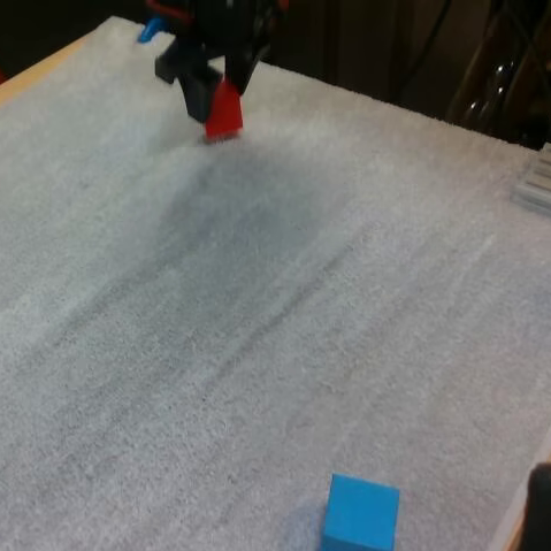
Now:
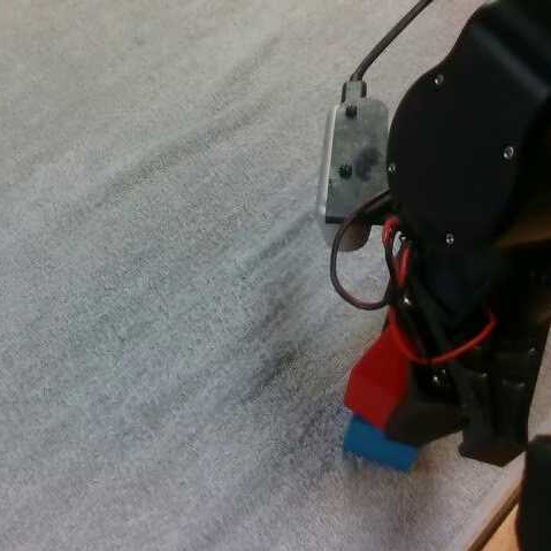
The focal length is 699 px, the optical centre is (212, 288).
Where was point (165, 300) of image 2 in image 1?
[129, 432]
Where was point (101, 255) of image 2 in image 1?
[63, 394]
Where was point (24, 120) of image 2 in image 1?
out of view
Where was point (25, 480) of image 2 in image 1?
out of view
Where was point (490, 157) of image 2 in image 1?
moved
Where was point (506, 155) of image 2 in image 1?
moved
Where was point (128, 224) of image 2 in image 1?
[87, 360]
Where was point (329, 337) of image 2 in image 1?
[292, 449]
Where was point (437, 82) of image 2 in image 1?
moved
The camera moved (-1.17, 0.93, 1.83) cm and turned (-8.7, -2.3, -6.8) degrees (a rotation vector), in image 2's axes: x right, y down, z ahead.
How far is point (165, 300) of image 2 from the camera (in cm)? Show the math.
Match in image 1: (129, 432)
Lens distortion: small
With the camera's turn undone = (129, 432) rotated by (8.7, 2.3, 6.8) degrees = (149, 315)
Disparity in x = 149 - 165 = -16 px
Pixels from centre = 149 - 212 = -63 px
Depth = (focal length * move right - pixels from centre * move ahead) / disparity = (699 * (-1.17) - (-63) * 1.83) / (-16) = (-817.83 - (-115.29)) / (-16) = -702.54 / (-16) = 43.9 cm
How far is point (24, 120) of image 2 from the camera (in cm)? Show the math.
Match in image 1: out of view, so can't triangulate
Depth by eye: about 54.9 cm
